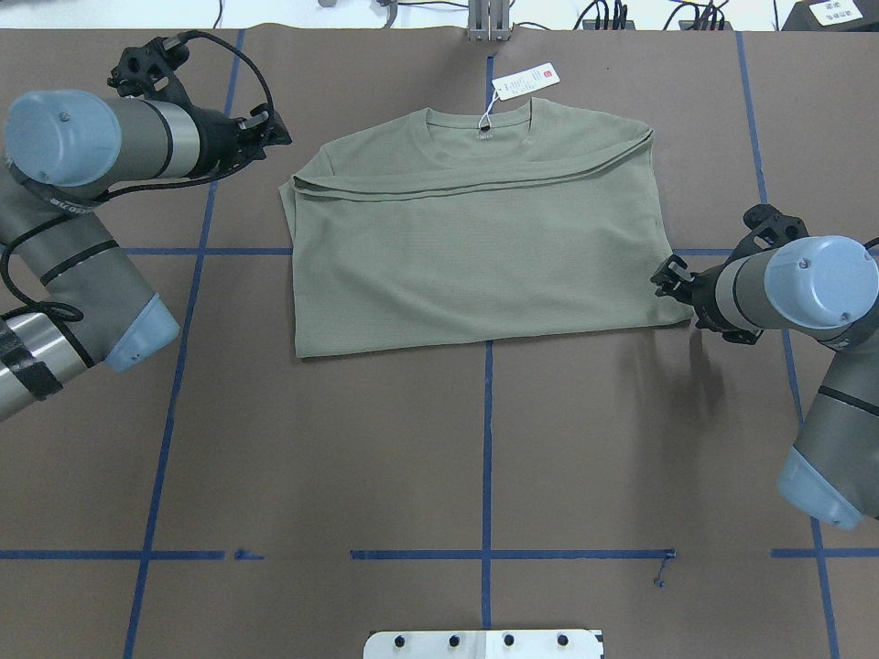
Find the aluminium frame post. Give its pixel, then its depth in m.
(488, 20), 0.991 m
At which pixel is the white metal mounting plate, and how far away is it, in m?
(537, 643), 0.708 m
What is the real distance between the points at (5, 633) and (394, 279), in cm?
59.5
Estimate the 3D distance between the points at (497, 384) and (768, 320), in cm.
35.7
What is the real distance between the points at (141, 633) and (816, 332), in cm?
77.8
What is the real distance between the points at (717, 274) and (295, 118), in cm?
67.5
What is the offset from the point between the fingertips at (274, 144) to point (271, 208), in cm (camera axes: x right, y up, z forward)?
-3.8, -6.5, 9.6
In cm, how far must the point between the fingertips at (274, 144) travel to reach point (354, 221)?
14.1
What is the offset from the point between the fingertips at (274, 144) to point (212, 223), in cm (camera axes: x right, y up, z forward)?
-11.5, -9.0, 7.8
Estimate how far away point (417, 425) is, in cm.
81.6
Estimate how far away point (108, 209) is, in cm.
91.7
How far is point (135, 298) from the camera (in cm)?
61.0
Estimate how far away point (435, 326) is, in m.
0.85
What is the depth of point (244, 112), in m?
0.97
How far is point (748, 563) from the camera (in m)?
0.76
